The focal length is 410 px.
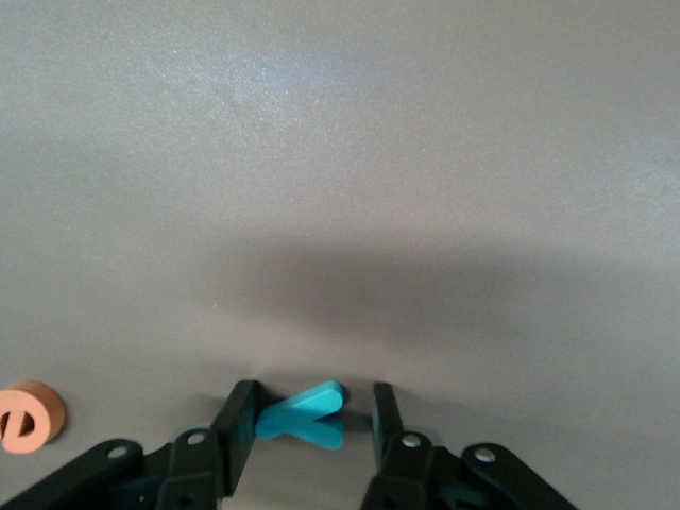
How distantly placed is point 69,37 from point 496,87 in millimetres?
145

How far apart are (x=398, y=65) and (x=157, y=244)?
10.5cm

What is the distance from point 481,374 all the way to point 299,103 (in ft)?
0.387

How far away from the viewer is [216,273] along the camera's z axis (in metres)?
0.149

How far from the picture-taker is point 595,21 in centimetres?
13.5

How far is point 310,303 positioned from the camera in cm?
15.0

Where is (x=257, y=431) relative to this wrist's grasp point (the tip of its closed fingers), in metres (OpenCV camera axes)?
(-0.020, 0.004, -0.015)

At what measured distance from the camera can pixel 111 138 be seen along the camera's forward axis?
14.2cm

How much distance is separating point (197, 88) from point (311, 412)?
12.0 centimetres

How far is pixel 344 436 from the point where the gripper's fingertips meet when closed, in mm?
16

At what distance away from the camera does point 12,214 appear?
0.146m

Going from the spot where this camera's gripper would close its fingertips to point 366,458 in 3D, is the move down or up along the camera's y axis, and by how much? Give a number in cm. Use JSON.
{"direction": "down", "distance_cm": 1.9}

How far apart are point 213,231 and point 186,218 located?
0.010 m

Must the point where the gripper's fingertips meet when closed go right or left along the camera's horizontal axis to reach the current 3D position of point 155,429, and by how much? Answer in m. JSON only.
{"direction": "left", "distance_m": 0.062}

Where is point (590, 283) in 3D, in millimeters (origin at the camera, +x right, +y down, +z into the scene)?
(90, 10, 148)

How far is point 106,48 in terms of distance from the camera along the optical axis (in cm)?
13.8

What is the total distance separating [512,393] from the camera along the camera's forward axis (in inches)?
6.07

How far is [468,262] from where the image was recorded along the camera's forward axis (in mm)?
147

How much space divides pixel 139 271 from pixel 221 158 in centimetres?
5.1

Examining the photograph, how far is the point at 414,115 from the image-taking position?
140 mm

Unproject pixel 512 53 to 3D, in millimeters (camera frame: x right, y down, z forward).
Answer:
(57, -68, 137)

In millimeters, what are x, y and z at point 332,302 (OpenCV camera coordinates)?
(-4, 17, 150)
